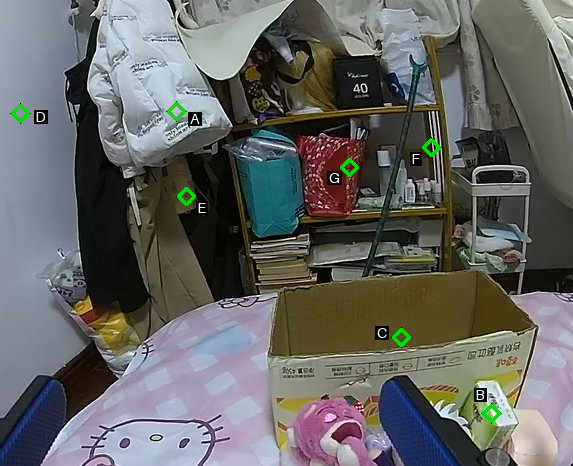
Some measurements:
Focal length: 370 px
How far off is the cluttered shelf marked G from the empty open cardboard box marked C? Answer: It comes to 78.7 cm.
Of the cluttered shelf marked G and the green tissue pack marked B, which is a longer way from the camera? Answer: The cluttered shelf is more distant.
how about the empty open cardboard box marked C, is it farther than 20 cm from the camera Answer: yep
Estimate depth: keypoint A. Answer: Estimated at 82.3 cm.
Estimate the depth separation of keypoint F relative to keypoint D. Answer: My estimate is 30.4 cm.
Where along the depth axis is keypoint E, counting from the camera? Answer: 118.6 cm, roughly.
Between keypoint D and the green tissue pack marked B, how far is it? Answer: Somewhere around 138.1 cm.
